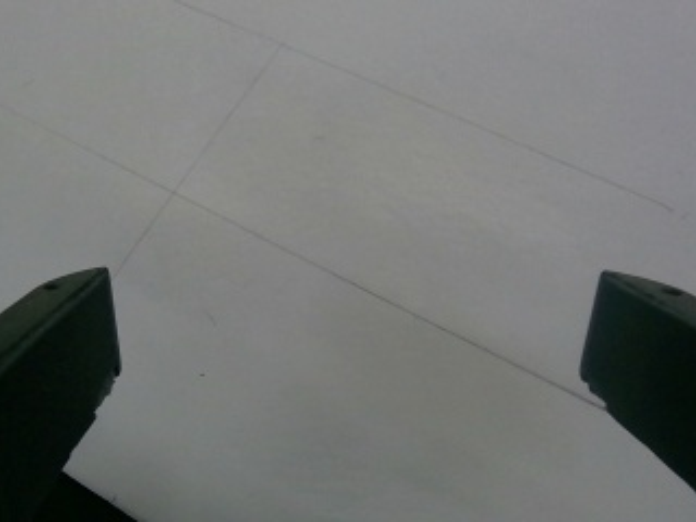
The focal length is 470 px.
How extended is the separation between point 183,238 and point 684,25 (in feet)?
0.872

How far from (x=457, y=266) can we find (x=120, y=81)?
0.575ft

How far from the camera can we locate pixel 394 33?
0.235 meters

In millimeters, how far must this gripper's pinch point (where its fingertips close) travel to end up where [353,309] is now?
74

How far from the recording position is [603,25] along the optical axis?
0.248m

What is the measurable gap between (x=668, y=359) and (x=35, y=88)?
0.836ft

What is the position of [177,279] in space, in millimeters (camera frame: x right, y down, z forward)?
(-68, 7, 183)

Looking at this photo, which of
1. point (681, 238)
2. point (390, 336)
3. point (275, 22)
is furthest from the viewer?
point (275, 22)

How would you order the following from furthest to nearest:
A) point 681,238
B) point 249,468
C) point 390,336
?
point 681,238
point 390,336
point 249,468

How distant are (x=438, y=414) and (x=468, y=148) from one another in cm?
11.5

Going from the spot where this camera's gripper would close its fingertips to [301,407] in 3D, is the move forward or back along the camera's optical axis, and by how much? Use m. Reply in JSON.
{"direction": "forward", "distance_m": 0.058}

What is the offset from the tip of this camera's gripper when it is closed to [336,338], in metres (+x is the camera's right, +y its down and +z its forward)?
(-0.003, 0.023, 0.068)

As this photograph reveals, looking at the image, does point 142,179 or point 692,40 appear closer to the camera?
point 142,179

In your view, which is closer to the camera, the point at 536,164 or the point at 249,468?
the point at 249,468

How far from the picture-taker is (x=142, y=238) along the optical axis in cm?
18.8

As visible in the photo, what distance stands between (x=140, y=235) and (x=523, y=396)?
161mm

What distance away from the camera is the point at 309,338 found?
18.0cm

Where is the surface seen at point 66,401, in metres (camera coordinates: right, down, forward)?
(-0.044, 0.022, 0.070)

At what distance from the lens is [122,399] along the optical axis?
0.544ft

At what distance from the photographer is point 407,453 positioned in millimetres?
169

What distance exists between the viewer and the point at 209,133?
0.207 meters

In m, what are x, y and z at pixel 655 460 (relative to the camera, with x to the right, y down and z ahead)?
(0.107, 0.070, 0.175)

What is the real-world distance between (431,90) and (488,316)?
0.109 metres

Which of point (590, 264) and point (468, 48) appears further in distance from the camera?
point (468, 48)

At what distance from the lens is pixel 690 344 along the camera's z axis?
75 millimetres

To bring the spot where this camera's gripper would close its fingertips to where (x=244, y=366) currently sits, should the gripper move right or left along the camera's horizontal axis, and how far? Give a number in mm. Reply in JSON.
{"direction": "left", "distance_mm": 37}

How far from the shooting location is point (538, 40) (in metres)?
0.241
